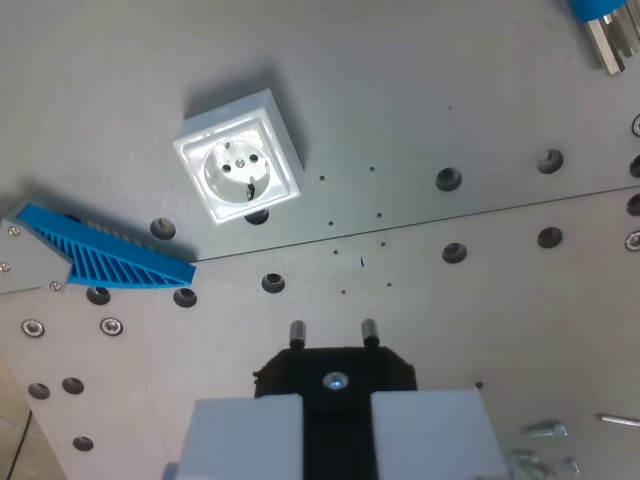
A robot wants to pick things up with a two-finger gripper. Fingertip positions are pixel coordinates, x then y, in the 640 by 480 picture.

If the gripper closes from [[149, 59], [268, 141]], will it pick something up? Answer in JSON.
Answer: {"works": false, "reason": "finger_hits_object"}

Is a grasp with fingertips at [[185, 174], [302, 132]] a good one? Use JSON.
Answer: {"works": true}

